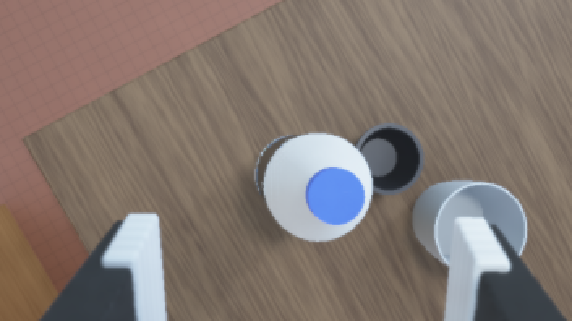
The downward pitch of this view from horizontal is 84 deg.
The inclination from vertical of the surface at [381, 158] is 90 deg.
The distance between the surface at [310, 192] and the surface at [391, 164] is 224 millimetres.
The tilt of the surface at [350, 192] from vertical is 90 deg.
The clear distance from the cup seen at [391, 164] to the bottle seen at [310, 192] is 11 millimetres.
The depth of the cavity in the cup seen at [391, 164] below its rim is 36 millimetres.
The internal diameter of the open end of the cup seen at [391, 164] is 50 millimetres.
